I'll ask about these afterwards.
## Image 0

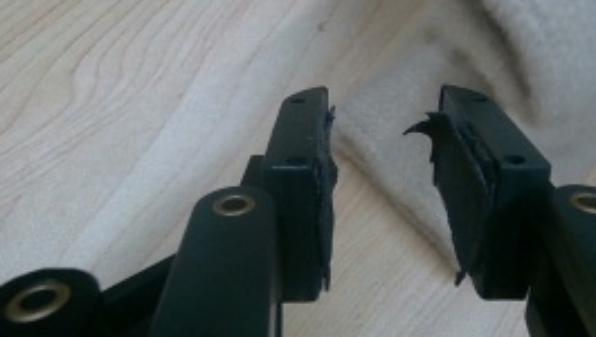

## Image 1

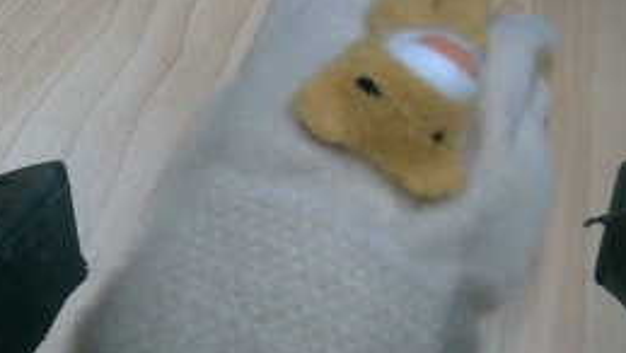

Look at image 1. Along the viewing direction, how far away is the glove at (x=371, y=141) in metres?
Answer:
The glove at (x=371, y=141) sits about 0.113m away.
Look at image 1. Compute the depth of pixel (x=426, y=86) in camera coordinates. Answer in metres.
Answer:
It's roughly 0.113m from the lens.
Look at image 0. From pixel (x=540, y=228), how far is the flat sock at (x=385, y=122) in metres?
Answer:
The distance is about 0.112m.
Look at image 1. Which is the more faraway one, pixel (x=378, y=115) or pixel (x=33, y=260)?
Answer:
Farther: pixel (x=378, y=115)
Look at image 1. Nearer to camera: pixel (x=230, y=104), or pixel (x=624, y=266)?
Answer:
It looks like pixel (x=624, y=266) is nearer.
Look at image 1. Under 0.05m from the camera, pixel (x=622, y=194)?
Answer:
nope
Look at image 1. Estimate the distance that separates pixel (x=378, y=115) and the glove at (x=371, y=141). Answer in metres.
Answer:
I get 0.006m.
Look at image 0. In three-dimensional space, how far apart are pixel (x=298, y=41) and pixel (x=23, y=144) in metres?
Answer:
Best guess: 0.102m.
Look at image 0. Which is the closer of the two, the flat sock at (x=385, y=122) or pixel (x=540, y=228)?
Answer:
Pixel (x=540, y=228) is closest.
